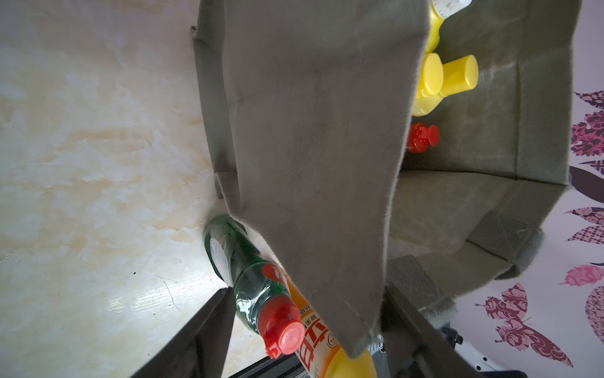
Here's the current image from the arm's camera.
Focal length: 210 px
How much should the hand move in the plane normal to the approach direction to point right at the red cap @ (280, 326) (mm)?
16 mm to the left, 57 mm down

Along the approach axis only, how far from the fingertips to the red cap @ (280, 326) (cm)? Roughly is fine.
2 cm

